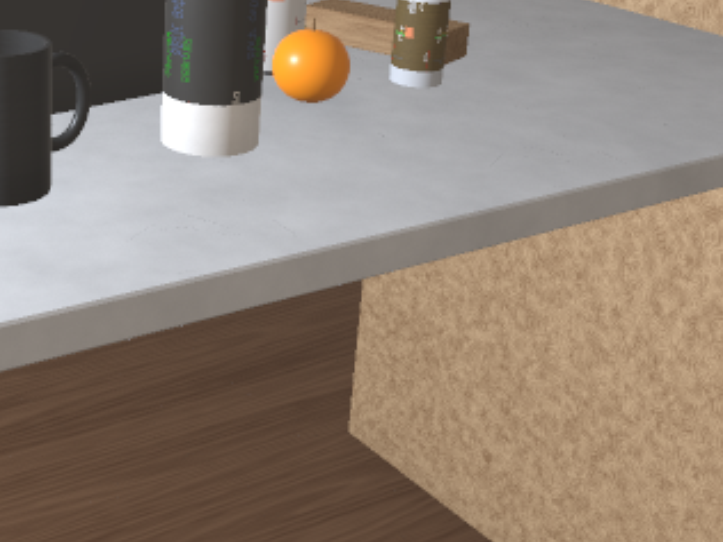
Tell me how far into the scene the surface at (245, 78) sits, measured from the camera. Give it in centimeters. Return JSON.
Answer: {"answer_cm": 91.1}
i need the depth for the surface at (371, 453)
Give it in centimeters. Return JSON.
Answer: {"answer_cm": 207.6}
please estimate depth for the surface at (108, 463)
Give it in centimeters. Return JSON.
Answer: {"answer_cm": 196.6}
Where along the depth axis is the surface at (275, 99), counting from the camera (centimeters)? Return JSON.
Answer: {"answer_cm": 107.0}
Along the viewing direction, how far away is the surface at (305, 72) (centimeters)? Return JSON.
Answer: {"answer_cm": 103.2}
